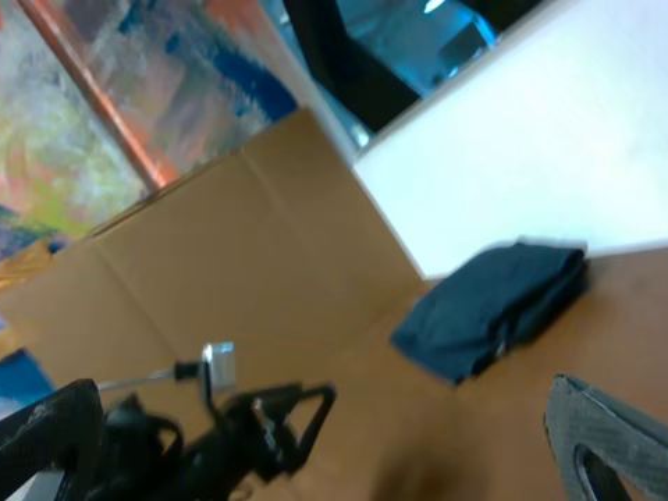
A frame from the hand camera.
What's the difference between how far the surface at (149, 285) is and how far the surface at (592, 407) is from the camera?
Answer:
92.5 cm
i need the depth for the surface at (219, 274)
Answer:
105.4 cm
In this picture, how far from the camera is the surface at (522, 205)?
Answer:
80.7 cm
